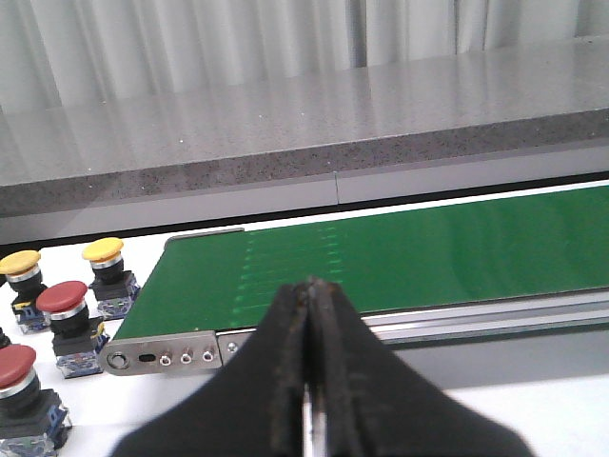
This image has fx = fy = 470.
Query: What is the Euclidean distance between the point at 217,246 and the green conveyor belt seen at 400,258?
Result: 6.7 inches
Query: For this image, determine the depth of the green conveyor belt seen at 400,258.
Result: 14.4 inches
Query: Which of these is closer to the viewer: the point at 269,154 or the point at 86,70?
Result: the point at 269,154
Query: Looking at this photo, is the point at 217,246 or the point at 233,180 farther from where the picture was taken?
Result: the point at 233,180
Query: Calculate the distance from the point at 269,154 to the point at 169,361.
Result: 13.0 inches
Query: How much distance lies between the point at 86,70 and the point at 233,180, point to point?
Result: 27.9 inches
Query: What's the camera's distance to the point at 54,358?
Result: 16.7 inches
